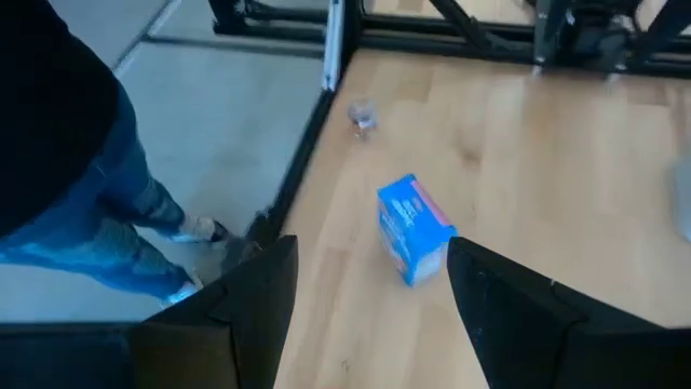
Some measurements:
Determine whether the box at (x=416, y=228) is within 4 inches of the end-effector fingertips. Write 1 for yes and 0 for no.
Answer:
0
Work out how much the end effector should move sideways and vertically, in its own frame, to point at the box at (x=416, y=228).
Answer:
2.1 inches to the right, 3.3 inches down
